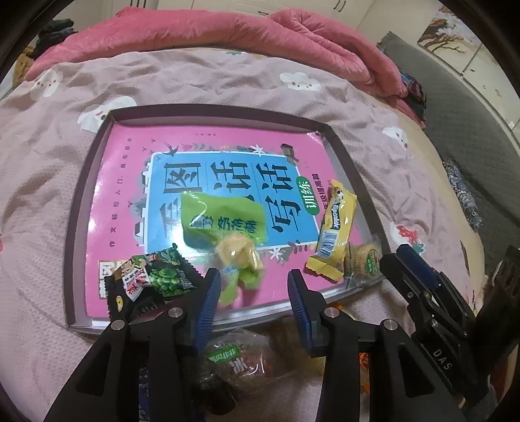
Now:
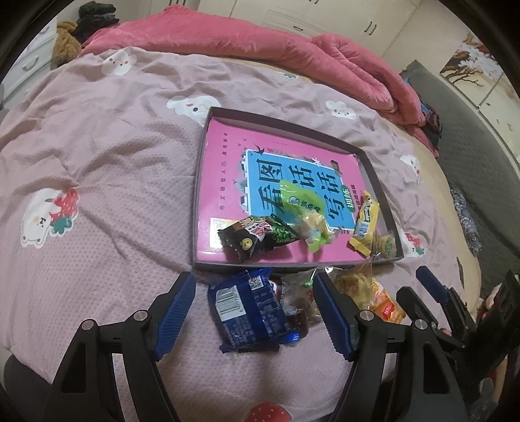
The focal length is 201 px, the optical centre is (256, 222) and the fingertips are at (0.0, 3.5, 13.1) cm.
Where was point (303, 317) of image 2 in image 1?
[222, 392]
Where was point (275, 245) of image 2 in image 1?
[165, 300]
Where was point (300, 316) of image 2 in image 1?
[217, 392]
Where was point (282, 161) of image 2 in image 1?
[202, 159]
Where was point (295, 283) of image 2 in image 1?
[204, 357]
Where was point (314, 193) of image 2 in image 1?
[245, 199]
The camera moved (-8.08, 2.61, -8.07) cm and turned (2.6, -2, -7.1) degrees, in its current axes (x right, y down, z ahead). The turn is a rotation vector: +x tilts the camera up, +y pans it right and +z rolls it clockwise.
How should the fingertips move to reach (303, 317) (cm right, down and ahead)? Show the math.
Match in image 1: (222, 392)
Lens distortion: too large to triangulate
Depth by eye: about 17.9 cm
Right of the camera: about 4.7 cm
Down from the camera: about 9.4 cm
Offset = (right, down, depth) - fingertips = (4.7, 9.4, 17.9) - (0.0, 3.5, 13.1) = (4.7, 5.9, 4.8) cm
Would the fingertips close on that exact spot? no
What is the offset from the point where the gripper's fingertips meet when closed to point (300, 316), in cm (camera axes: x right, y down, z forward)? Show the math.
Match in image 1: (217, 392)
Lens distortion: too large to triangulate
Depth by eye: about 17.8 cm
Right of the camera: about 4.3 cm
Down from the camera: about 9.2 cm
Offset = (right, down, depth) - fingertips = (4.3, 9.2, 17.8) - (0.0, 3.5, 13.1) = (4.3, 5.7, 4.7) cm
Would the fingertips close on that exact spot? no
